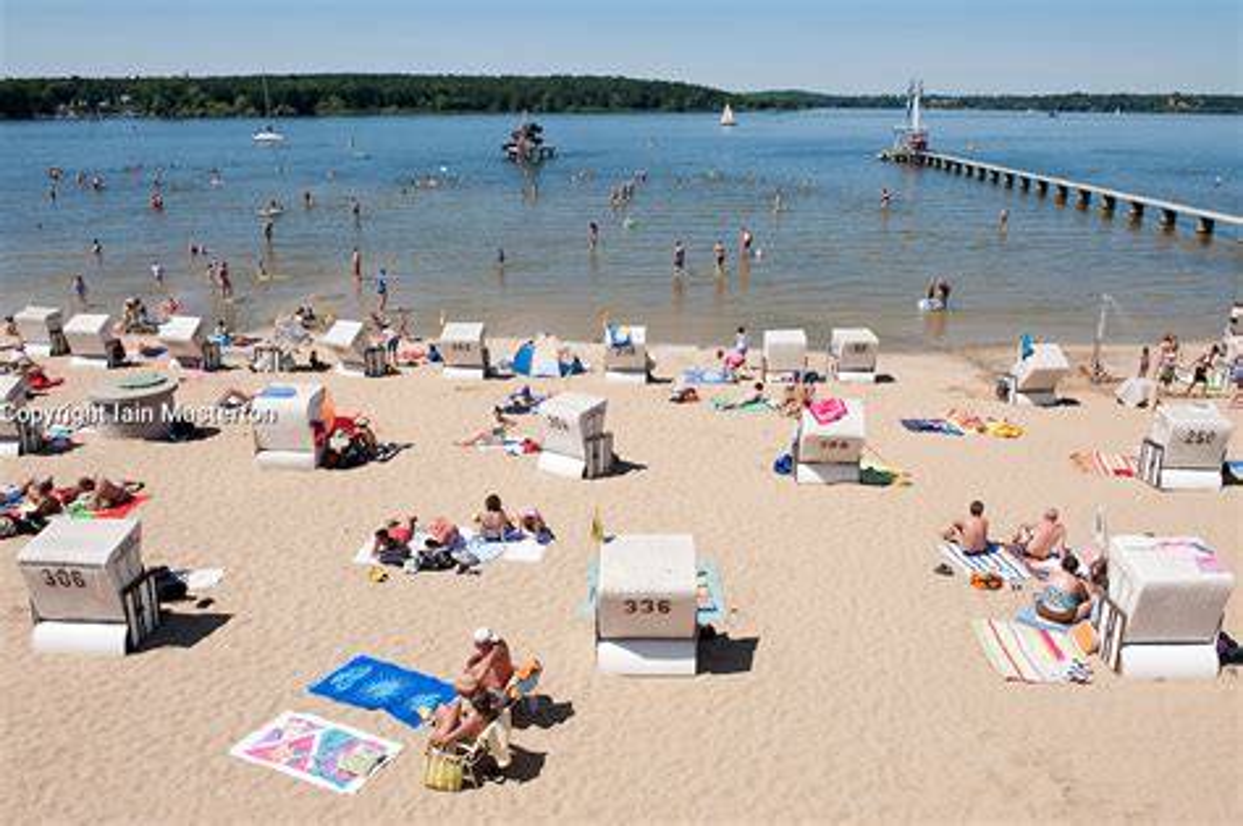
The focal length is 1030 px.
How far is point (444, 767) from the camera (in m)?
7.246
